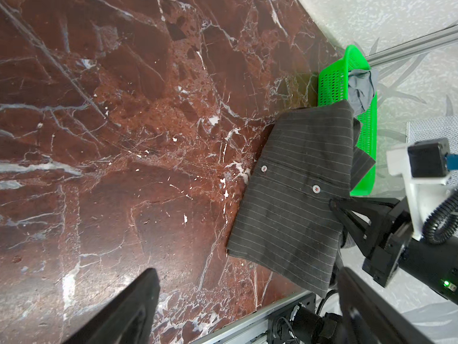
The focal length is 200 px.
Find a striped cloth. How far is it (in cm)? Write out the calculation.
Pixel: (287, 232)
Edges: (275, 271), (336, 102)
Size in pixels = √((336 - 275)² + (271 - 102)²) = 180 px
Physical size ≈ 27.6 cm
Distance = focal length · physical size / size in pixels = 200 · 27.6 / 180 = 30.7 cm
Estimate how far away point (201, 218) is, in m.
0.325
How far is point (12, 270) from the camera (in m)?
0.187
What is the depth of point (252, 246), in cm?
35.0
